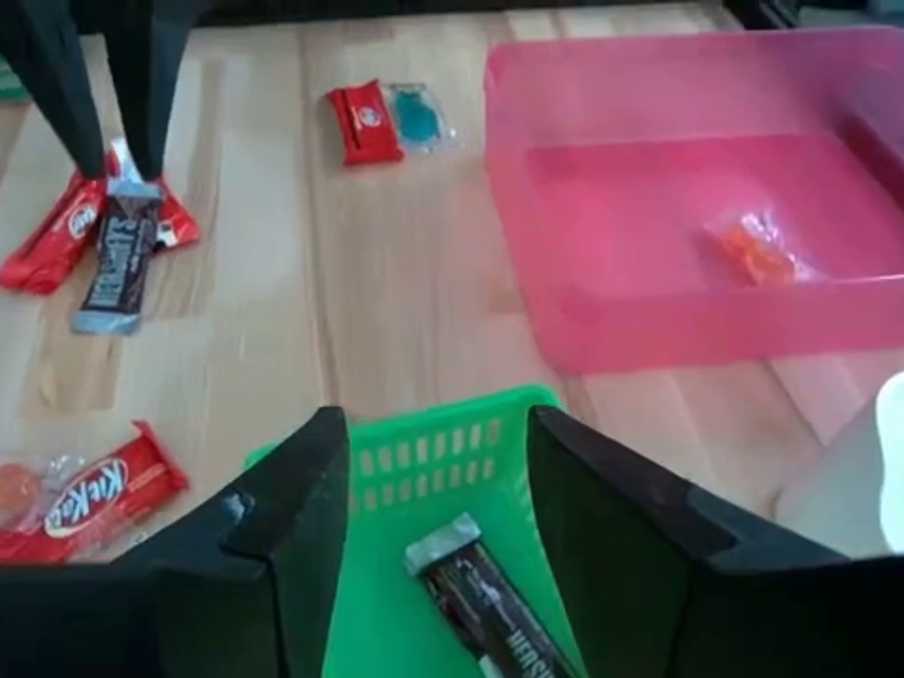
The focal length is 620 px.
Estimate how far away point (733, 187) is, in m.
0.37
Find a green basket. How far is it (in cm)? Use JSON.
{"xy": [402, 468], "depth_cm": 23.0}
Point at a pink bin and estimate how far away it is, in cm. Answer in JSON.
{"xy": [699, 209], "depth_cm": 36.0}
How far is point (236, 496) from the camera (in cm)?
7.1
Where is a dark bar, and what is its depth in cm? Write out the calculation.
Position in the image: (477, 588)
Edges: (456, 635), (519, 593)
Size in the image = sqrt((519 - 456)**2 + (635 - 593)**2) = 76 px
Physical size ~ 2.7 cm
Depth = focal length * physical size / size in the image = 620 * 2.7 / 76 = 22.0 cm
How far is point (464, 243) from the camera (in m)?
0.34
